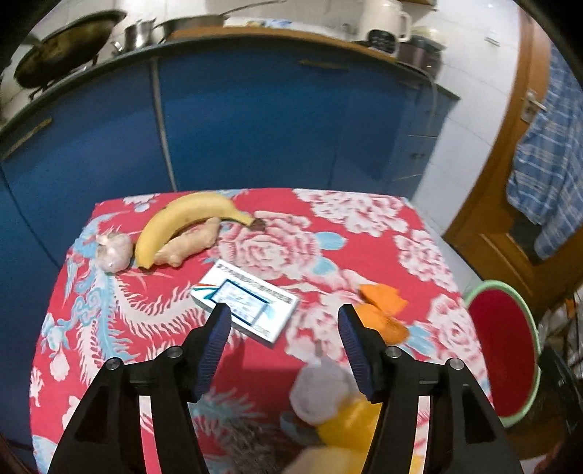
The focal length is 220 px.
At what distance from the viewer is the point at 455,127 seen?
78.4 cm

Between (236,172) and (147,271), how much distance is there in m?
0.35

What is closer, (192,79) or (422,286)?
(422,286)

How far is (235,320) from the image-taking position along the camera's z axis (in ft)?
0.59

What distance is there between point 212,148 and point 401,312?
45.3 centimetres

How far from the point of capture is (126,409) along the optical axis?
46mm

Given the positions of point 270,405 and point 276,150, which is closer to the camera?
point 270,405

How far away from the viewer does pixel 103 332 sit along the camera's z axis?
0.17m

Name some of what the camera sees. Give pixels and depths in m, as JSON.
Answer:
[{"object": "red flowered tablecloth", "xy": [120, 321], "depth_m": 0.179}, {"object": "ginger root", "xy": [190, 241], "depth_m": 0.234}, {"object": "banana", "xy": [182, 221], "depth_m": 0.254}, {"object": "yellow scrap", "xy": [350, 430], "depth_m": 0.099}, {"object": "garlic bulb", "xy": [113, 250], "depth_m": 0.199}, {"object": "crumpled tissue", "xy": [321, 392], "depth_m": 0.126}]

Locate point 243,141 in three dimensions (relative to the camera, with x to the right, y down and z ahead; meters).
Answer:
(-0.095, -0.240, 0.454)

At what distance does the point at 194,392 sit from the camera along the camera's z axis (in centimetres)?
6.1

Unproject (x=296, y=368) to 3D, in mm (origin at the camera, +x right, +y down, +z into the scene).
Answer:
(8, 102, 174)

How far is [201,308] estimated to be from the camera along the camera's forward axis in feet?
0.67

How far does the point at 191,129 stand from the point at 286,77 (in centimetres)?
22.9

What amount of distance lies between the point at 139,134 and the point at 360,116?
1.923 ft

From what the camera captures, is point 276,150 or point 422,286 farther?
point 276,150

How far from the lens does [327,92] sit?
0.45 m

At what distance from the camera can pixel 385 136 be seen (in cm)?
68.1
